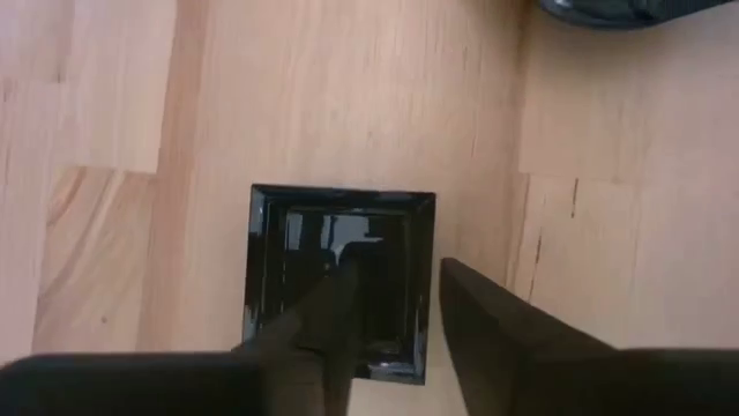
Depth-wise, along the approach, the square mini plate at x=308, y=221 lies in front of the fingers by 0.7 centimeters.
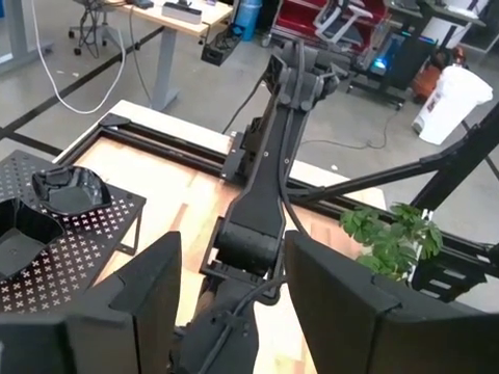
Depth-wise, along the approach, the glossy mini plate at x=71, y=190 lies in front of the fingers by 32.9 centimeters.
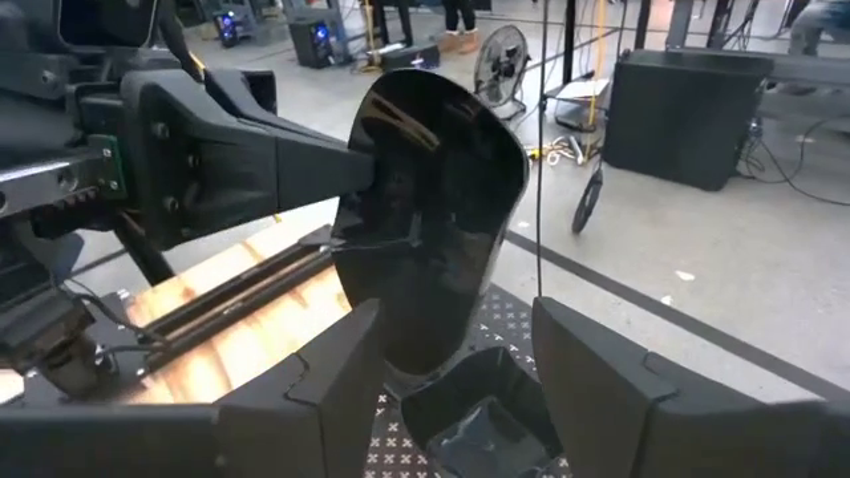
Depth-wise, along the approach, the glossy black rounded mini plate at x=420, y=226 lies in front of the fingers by 5.4 centimeters.
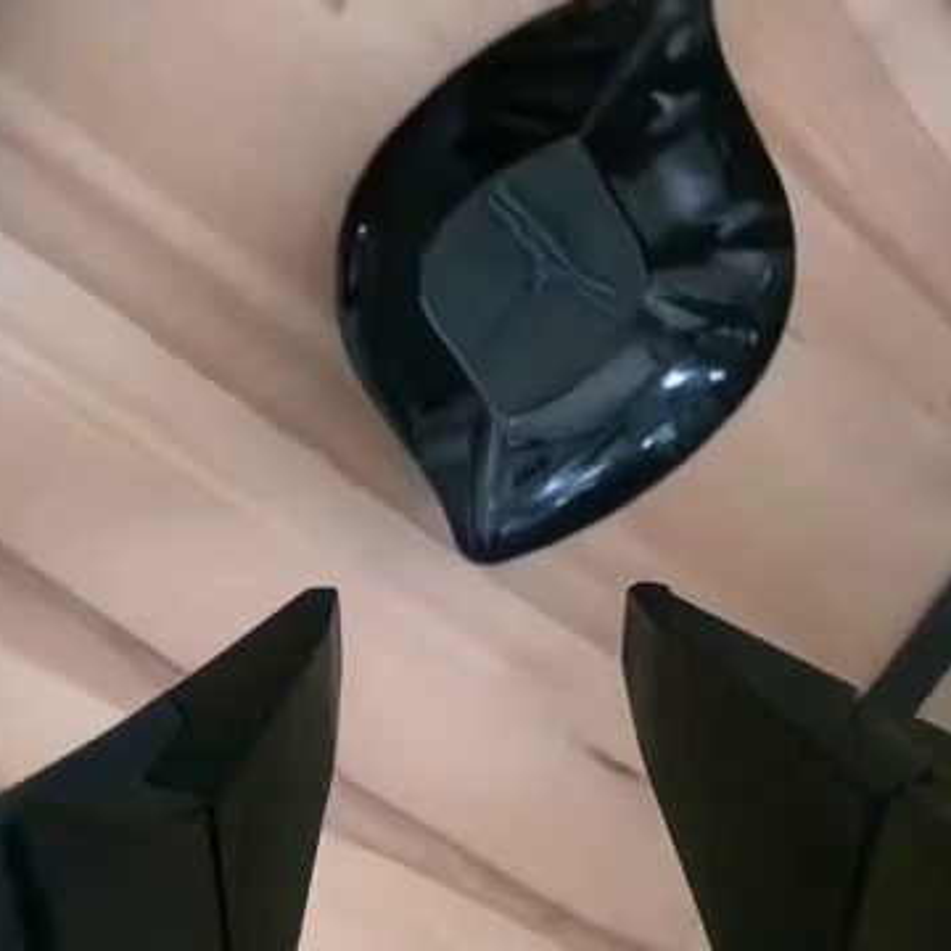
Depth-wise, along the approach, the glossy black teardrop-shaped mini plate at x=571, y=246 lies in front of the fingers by 4.8 centimeters.
